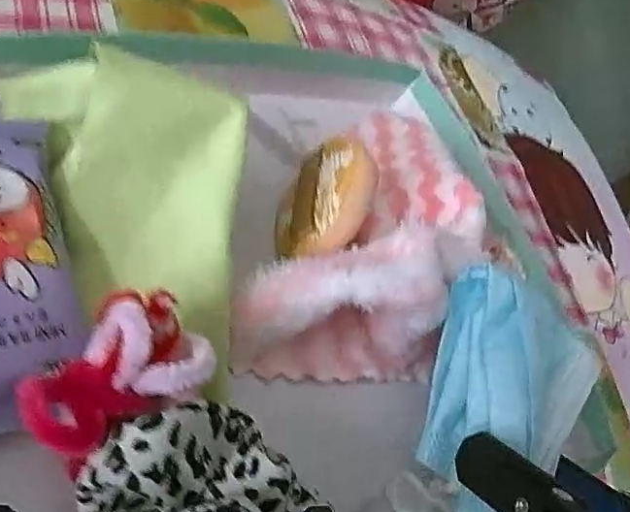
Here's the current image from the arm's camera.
**Please compare the point at (196, 271) and the point at (337, 218) and say which is nearer to the camera.**
The point at (196, 271)

**Which of the point at (202, 151) and the point at (233, 248) is the camera farther from?**
The point at (233, 248)

**How far into the scene is the point at (443, 400), counting from the camera? Round it. Write numbers in words.**
Twenty-one centimetres

**Need depth of the point at (301, 179) from the camera. Round it. Write numbers in words.**
Twenty-three centimetres

**how far between the point at (233, 248) and the point at (196, 271)
Round it. Write numbers in words.**
Five centimetres

**please estimate depth for the point at (300, 73)
Round it. Write numbers in words.**
Twenty-nine centimetres

